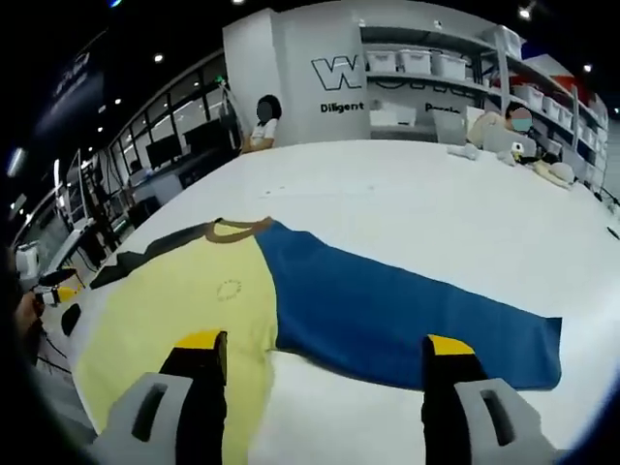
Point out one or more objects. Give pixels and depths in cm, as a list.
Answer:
- spread yellow long-sleeved shirt [184, 310]: 19.9 cm
- white counter [407, 203]: 33.2 cm

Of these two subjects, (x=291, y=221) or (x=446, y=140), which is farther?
(x=446, y=140)

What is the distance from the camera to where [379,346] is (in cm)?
15.1

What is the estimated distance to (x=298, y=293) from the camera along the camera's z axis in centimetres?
20.7

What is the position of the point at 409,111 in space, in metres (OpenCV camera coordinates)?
(0.914, -1.352, 1.659)

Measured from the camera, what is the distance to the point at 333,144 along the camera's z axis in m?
0.827

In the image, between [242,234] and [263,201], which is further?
[263,201]

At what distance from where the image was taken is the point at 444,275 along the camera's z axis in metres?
0.199

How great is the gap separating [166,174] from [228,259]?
2126 mm

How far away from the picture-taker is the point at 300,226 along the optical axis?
0.317 metres

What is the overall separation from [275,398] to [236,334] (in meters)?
0.074

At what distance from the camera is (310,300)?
198 mm

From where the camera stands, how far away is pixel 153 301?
21.3 cm

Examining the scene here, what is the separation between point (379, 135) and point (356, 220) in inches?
78.72

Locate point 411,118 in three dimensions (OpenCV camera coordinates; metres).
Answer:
(0.926, -1.271, 1.671)

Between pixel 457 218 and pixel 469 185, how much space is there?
0.609ft

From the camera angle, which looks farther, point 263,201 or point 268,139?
point 268,139

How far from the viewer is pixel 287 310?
0.626ft
